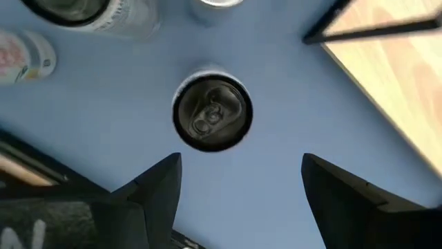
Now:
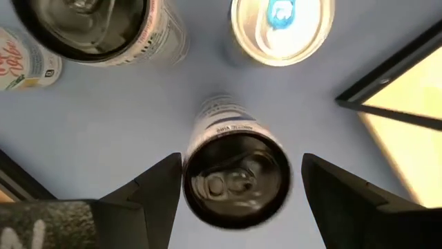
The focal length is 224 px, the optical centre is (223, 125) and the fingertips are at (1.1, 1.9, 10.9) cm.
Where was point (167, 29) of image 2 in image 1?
out of view
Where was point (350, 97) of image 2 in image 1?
[315, 33]
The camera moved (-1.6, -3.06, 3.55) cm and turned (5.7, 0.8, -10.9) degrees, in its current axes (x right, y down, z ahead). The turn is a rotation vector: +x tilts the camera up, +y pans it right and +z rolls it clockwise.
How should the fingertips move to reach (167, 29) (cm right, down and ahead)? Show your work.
Match in image 1: out of view, so can't triangulate
Depth ≈ 12.4 cm
Right of the camera = (x - centre x) * depth / focal length = (167 - 223) * 12.4 / 224 = -3.1 cm
Down from the camera = (y - centre y) * depth / focal length = (29 - 125) * 12.4 / 224 = -5.3 cm
From the fingertips = (right, down, depth) - fingertips = (-3.1, -5.3, 12.4) - (1.1, 1.9, 10.9) = (-4.2, -7.2, 1.5) cm
Between the fingers? no
